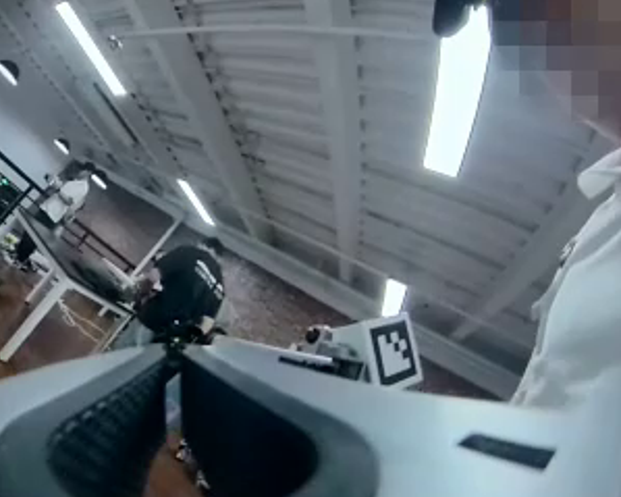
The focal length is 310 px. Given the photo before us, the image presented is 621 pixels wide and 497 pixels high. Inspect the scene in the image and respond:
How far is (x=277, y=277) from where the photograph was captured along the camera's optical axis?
17.024 ft

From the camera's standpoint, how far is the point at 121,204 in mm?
4790

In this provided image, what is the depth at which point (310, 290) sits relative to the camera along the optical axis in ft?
16.74

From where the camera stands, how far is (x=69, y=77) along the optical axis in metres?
3.58

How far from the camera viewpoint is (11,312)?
1.76 meters

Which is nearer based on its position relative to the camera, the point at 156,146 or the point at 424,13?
the point at 424,13

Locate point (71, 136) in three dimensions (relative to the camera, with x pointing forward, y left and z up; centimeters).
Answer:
(426.2, 418.0, 198.7)

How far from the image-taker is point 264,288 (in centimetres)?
508.0

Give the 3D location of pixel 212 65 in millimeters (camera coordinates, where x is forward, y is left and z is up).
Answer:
(2579, 823, 1740)

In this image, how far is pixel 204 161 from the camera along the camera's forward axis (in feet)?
14.67

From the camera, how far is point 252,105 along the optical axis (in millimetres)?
2897

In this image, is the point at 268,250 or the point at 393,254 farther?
the point at 268,250

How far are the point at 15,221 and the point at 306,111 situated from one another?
2743 mm

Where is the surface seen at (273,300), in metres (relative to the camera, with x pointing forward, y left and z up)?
(5.015, 0.556, -0.815)

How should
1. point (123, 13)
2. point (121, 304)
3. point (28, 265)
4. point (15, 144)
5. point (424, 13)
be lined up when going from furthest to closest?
1. point (15, 144)
2. point (28, 265)
3. point (123, 13)
4. point (121, 304)
5. point (424, 13)

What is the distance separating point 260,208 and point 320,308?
1770 millimetres

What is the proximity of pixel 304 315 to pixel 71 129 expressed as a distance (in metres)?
5.17

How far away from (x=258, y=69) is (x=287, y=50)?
0.40 metres

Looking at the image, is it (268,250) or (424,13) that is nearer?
(424,13)

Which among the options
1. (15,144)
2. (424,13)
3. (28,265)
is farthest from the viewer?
(15,144)

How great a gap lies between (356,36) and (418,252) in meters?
2.51

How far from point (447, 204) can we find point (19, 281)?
4.28m

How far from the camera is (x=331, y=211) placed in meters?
4.00
